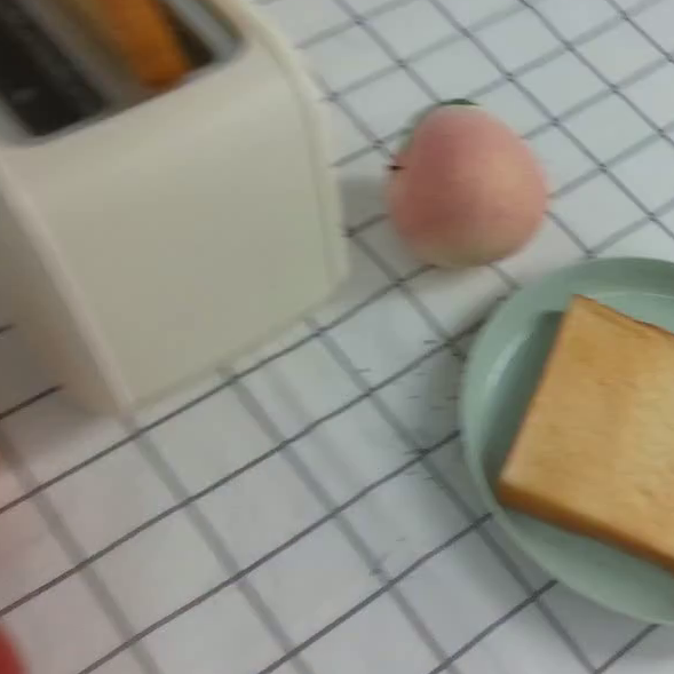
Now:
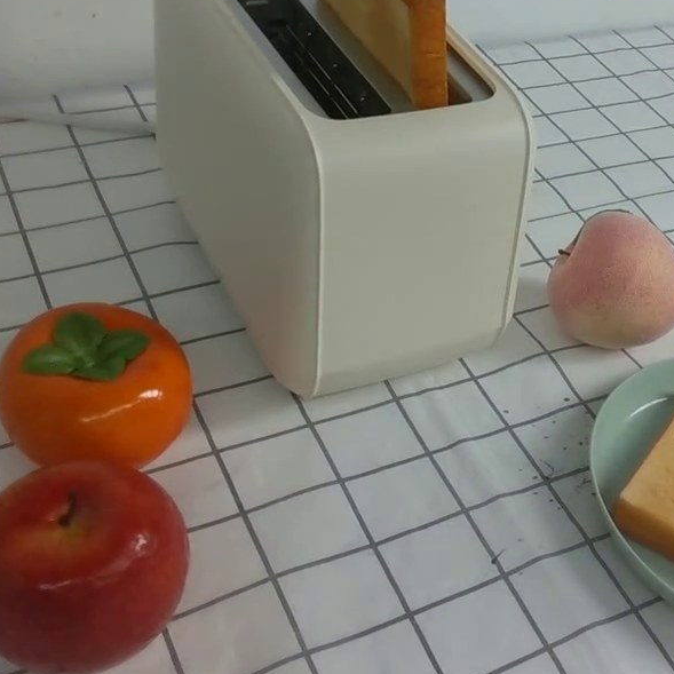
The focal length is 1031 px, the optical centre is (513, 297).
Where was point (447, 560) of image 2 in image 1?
[324, 578]
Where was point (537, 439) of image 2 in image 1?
[404, 402]
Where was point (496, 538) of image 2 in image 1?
[375, 540]
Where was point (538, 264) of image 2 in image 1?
[368, 155]
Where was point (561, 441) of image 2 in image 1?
[430, 398]
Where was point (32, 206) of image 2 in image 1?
out of view
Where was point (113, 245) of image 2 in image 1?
out of view
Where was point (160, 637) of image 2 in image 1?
out of view
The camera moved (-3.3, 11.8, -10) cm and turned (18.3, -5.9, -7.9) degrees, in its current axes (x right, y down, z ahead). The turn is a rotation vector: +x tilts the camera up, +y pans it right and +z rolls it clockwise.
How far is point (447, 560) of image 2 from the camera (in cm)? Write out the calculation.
Same point in image 1: (324, 578)
Lens distortion: small
Corrected for the turn = (324, 578) rotated by (-18.3, 5.9, 7.9) degrees = (346, 943)
Shift in y = 943 - 560 = 383 px
Pixels from centre = 943 - 297 = 646 px
Depth = (focal length × move down - pixels from centre × move ahead) / shift = (1031 × 11.8 - 646 × (-10)) / 383 = (12165.8 - (-6460)) / 383 = 18625.8 / 383 = 48.6 cm
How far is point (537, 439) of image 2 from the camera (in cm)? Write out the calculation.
Same point in image 1: (404, 402)
Lens distortion: small
Corrected for the turn = (404, 402) rotated by (-18.3, 5.9, 7.9) degrees = (468, 745)
Shift in y = 745 - 439 = 306 px
Pixels from centre = 745 - 297 = 448 px
Depth = (focal length × move down - pixels from centre × move ahead) / shift = (1031 × 11.8 - 448 × (-10)) / 306 = (12165.8 - (-4480)) / 306 = 16645.8 / 306 = 54.4 cm
